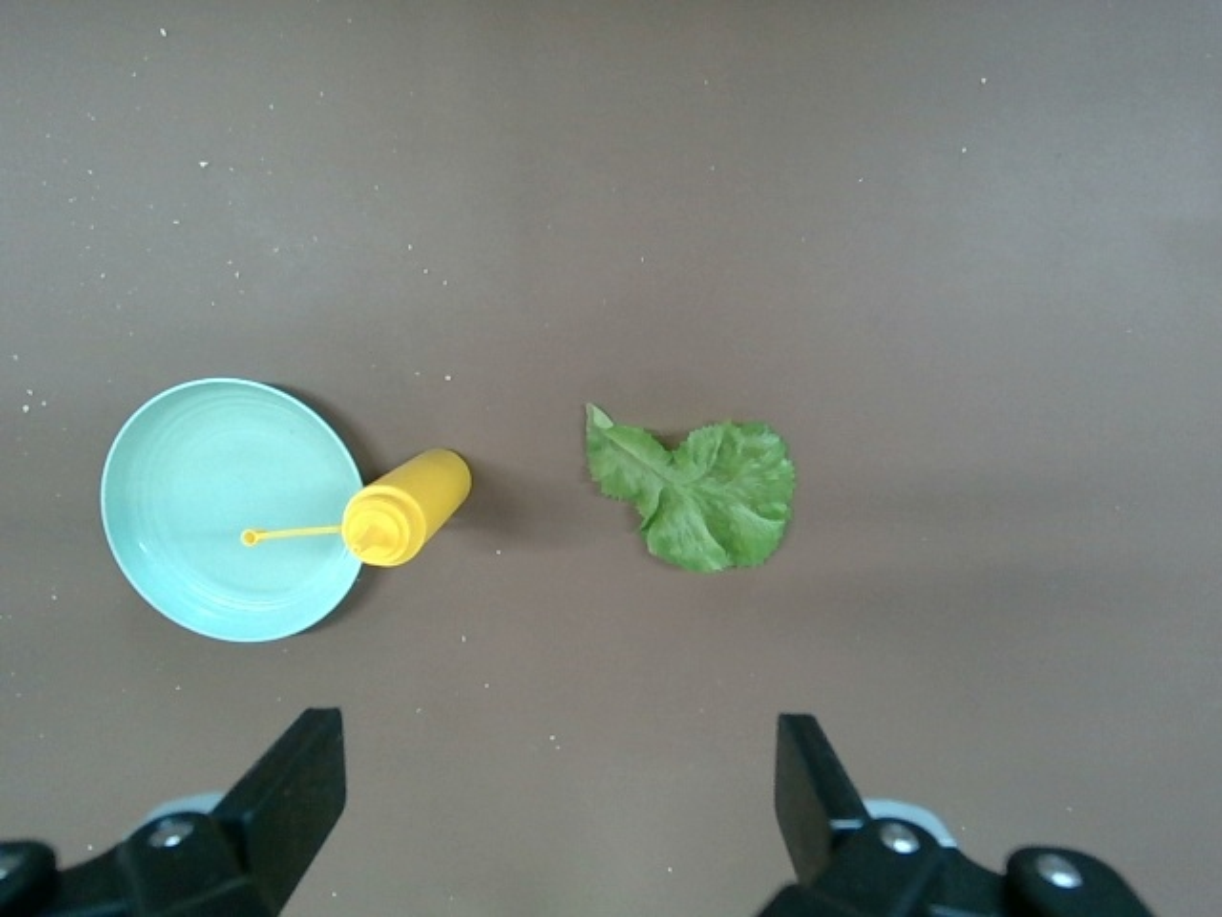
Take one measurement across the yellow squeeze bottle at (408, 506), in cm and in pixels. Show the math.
True span ≈ 4.4 cm
Edges: (378, 480), (435, 531)
Span in pixels = √((435 - 378)² + (531 - 480)²) = 76 px
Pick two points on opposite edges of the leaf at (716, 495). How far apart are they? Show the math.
True span ≈ 14.4 cm
Edges: (596, 483), (790, 503)
Span in pixels = √((790 - 596)² + (503 - 483)²) = 195 px
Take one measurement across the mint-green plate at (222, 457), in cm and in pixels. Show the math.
True span ≈ 19.6 cm
Edges: (231, 379), (231, 639)
Span in pixels = 639 - 379 = 260 px
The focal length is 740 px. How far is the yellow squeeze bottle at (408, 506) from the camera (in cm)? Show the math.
Depth = focal length · true span / span in pixels = 740 · 4.4 / 76 = 42.8 cm
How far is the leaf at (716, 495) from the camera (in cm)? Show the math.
Depth = focal length · true span / span in pixels = 740 · 14.4 / 195 = 54.6 cm
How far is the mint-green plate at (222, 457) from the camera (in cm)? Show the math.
Depth = focal length · true span / span in pixels = 740 · 19.6 / 260 = 55.8 cm
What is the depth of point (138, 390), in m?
0.548
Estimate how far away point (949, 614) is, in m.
0.562
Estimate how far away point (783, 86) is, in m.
0.501
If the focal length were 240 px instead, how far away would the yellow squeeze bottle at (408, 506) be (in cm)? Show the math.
Depth = focal length · true span / span in pixels = 240 · 4.4 / 76 = 13.9 cm
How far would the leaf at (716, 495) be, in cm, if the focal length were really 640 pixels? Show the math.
Depth = focal length · true span / span in pixels = 640 · 14.4 / 195 = 47.3 cm
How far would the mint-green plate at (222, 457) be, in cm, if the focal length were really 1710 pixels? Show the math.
Depth = focal length · true span / span in pixels = 1710 · 19.6 / 260 = 128.9 cm
